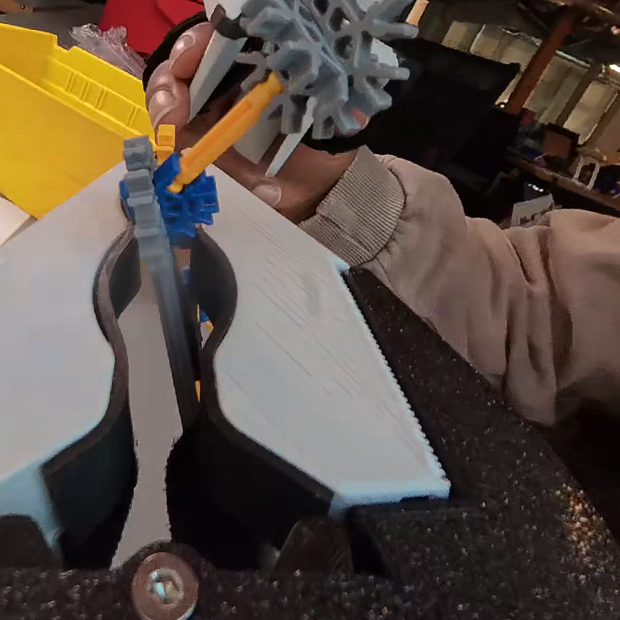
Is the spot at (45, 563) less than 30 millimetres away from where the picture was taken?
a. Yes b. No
b. No
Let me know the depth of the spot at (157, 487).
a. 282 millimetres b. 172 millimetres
a. 282 millimetres
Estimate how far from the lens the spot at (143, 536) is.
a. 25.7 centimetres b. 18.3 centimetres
a. 25.7 centimetres
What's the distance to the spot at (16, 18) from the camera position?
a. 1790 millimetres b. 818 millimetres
b. 818 millimetres
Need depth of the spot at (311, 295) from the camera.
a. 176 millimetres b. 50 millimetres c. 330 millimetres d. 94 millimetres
d. 94 millimetres
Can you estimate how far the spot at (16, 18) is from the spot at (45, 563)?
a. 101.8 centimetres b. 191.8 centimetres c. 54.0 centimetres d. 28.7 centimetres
a. 101.8 centimetres
